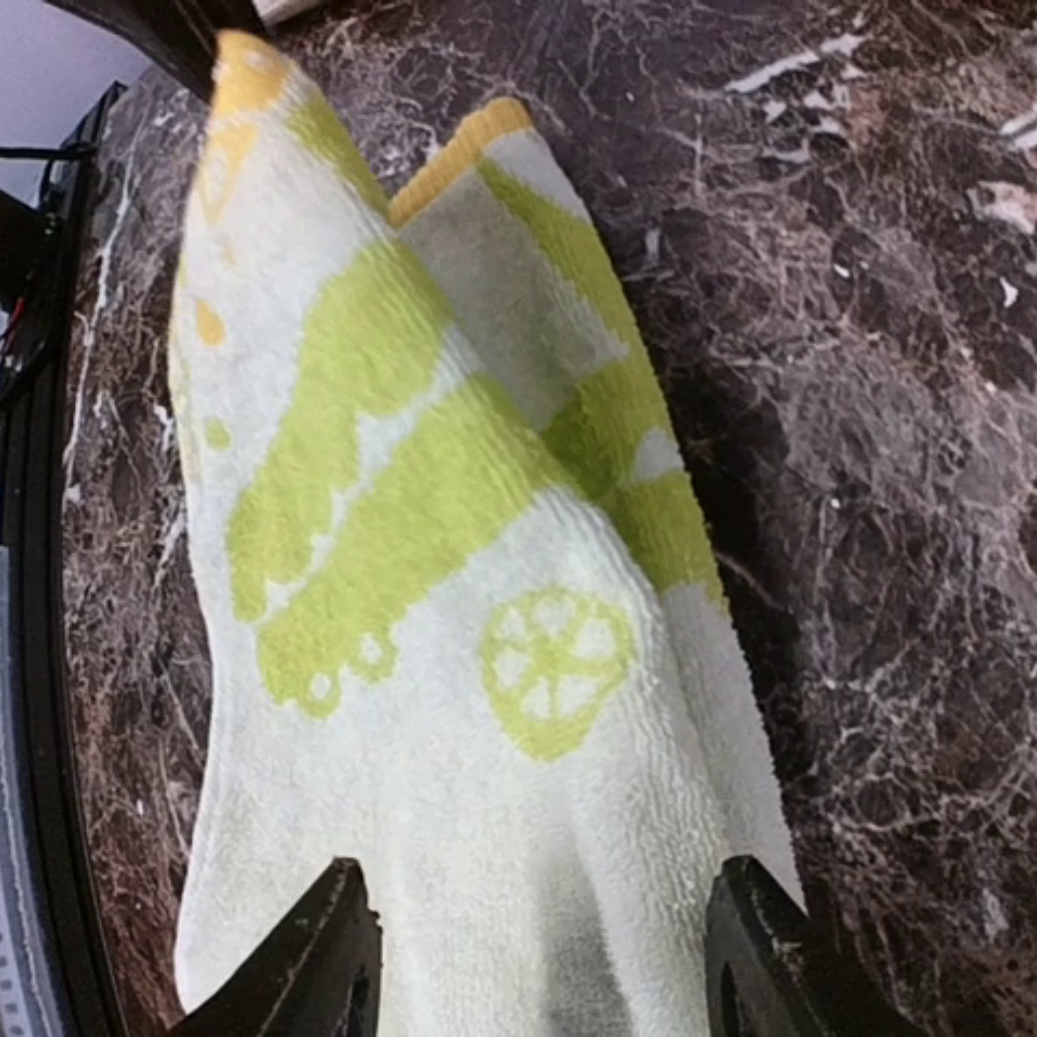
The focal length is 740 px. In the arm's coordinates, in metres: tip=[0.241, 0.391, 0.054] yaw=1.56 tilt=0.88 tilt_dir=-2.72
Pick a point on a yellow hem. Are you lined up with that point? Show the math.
Yellow hem: at (504, 117)
Where the gripper would land if it went straight down: (597, 877)
Gap right in the image ≈ -0.019 m
Gap up in the image ≈ 0.173 m
Image right, in the arm's axes = (cos(yaw), sin(yaw)) = (cos(1.56), sin(1.56)) = (0.011, 1.000)
Image up, in the arm's axes = (-sin(yaw), cos(yaw)) = (-1.000, 0.011)
Move = gap right × image right + gap up × image up = -0.019 × (0.011, 1.000) + 0.173 × (-1.000, 0.011) = (-0.173, -0.017) m
Target = tip + move = (0.241, 0.391) + (-0.173, -0.017) = (0.068, 0.374) m
Length of the move = √((-0.173)² + (-0.017)²) = 0.174 m
Lined up (within 0.02 m)? 0.174 ≥ 0.02, so no
